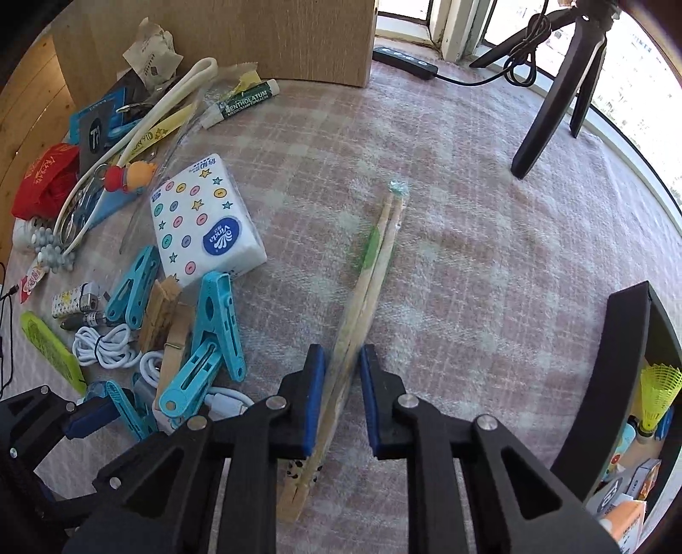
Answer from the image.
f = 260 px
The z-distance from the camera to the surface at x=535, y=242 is 141 millimeters.
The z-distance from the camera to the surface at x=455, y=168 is 154 millimeters.
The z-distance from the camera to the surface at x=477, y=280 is 136 millimeters.
